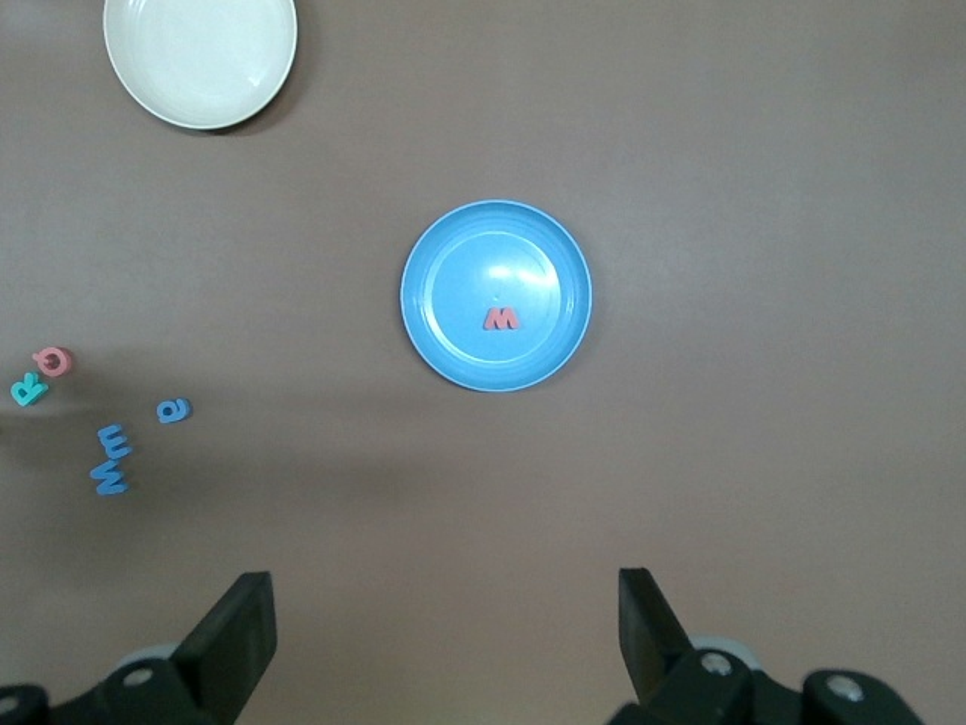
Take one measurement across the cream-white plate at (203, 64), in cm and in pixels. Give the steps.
Actual size ≈ 18.7 cm
Edges: (112, 64), (292, 64)
Apparent size = 292 - 112 = 180 px
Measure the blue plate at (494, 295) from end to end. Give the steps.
Actual size ≈ 19.8 cm
Edges: (400, 296), (590, 296)
Apparent size = 590 - 400 = 190 px
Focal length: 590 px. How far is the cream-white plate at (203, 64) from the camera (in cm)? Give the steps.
Distance from the camera = focal length · actual size / apparent size = 590 · 18.7 / 180 = 61.3 cm
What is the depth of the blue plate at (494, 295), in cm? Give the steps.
Distance from the camera = focal length · actual size / apparent size = 590 · 19.8 / 190 = 61.5 cm
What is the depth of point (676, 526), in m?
0.647
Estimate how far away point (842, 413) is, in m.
0.632
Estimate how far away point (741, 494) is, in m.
0.643
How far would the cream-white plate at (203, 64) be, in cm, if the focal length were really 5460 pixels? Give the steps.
Distance from the camera = focal length · actual size / apparent size = 5460 · 18.7 / 180 = 567.2 cm
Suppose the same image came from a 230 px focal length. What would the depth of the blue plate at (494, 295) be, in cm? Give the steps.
Distance from the camera = focal length · actual size / apparent size = 230 · 19.8 / 190 = 24.0 cm
